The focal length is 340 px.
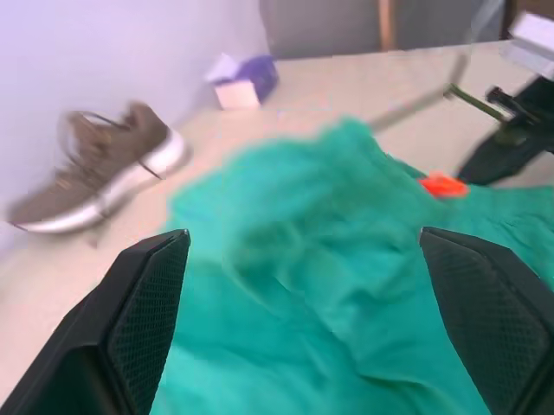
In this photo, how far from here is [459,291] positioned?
0.272 feet

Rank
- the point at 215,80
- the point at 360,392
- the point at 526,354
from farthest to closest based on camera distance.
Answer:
the point at 215,80, the point at 360,392, the point at 526,354

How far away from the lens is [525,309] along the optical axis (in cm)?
6.1

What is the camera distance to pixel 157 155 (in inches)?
21.09

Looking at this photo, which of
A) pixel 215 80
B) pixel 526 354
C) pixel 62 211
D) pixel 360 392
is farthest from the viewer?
pixel 215 80

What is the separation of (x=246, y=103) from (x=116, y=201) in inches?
11.97

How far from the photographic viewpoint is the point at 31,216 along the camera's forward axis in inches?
17.87

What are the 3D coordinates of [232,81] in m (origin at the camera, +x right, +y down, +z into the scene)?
(-0.084, -0.241, 0.642)

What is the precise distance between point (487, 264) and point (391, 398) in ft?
0.45

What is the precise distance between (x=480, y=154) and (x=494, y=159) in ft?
0.04

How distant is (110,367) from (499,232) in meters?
0.28

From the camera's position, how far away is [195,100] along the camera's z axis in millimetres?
716

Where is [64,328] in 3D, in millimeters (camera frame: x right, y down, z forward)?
(-38, 21, 60)

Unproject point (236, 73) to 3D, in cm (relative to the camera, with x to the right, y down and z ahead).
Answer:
(-7.6, -25.8, 64.3)

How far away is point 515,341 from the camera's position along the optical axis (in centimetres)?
6.4

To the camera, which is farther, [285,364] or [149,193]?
[149,193]

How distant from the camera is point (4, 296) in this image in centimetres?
41.6

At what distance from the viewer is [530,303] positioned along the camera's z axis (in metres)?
0.06

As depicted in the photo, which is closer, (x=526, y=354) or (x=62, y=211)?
(x=526, y=354)

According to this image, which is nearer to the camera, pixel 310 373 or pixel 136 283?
pixel 136 283

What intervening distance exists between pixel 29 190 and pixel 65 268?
0.444ft

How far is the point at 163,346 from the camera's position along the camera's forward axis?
0.08 meters

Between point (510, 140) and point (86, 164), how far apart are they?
494mm
